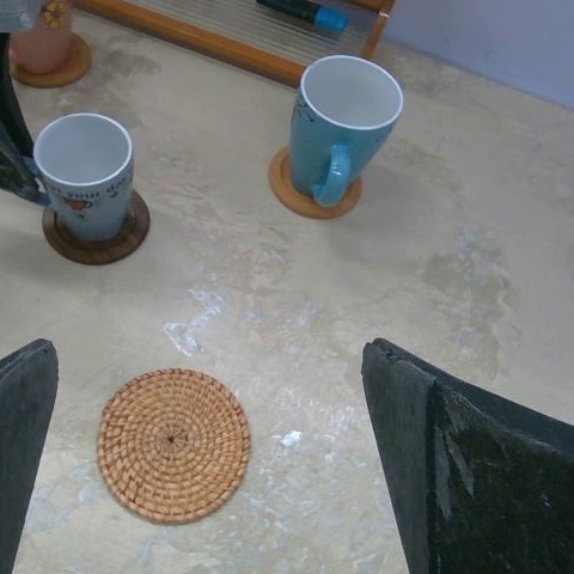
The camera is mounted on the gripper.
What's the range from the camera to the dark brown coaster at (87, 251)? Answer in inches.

16.8in.

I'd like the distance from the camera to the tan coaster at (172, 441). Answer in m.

0.363m.

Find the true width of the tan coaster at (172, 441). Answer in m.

0.105m.

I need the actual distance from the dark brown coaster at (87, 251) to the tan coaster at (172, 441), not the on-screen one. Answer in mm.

169mm.

